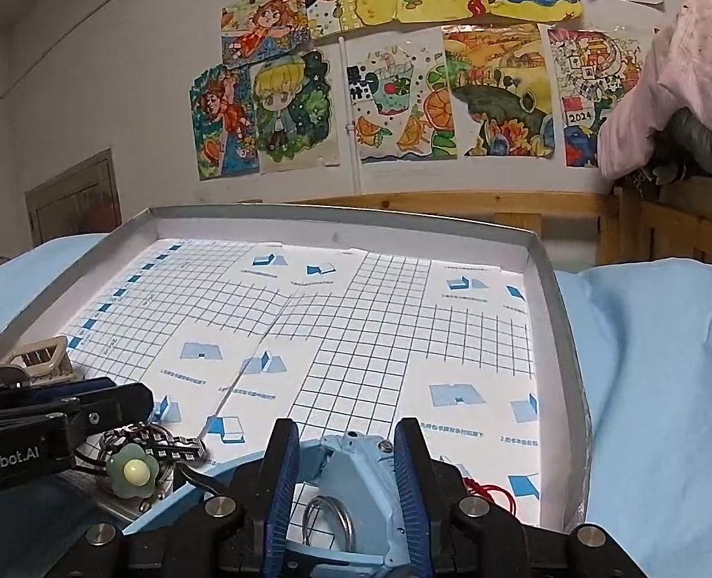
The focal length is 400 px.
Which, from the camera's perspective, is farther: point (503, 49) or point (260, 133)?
point (260, 133)

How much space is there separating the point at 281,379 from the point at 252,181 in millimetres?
1076

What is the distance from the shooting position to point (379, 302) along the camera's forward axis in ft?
0.814

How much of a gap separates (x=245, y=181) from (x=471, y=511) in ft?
3.994

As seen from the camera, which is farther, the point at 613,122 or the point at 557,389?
the point at 613,122

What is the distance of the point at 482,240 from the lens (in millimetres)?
280

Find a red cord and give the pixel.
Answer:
(474, 485)

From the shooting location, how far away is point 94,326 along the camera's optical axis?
242mm

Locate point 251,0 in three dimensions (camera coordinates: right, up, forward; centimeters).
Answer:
(-30.7, 90.4, 97.7)

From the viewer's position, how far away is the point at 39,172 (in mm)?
1545

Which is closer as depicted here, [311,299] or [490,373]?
[490,373]

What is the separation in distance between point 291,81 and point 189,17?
50.8cm

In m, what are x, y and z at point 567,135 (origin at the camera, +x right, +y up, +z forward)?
(0.520, 0.390, 0.842)

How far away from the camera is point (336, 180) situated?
1078 millimetres

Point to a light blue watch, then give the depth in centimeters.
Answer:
(361,479), 11.0 centimeters

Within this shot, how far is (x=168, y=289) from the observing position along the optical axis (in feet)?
0.892

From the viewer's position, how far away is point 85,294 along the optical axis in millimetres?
276

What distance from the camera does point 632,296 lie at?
0.720 ft

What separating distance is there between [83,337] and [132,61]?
145.9 centimetres

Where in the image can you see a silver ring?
[330, 522]
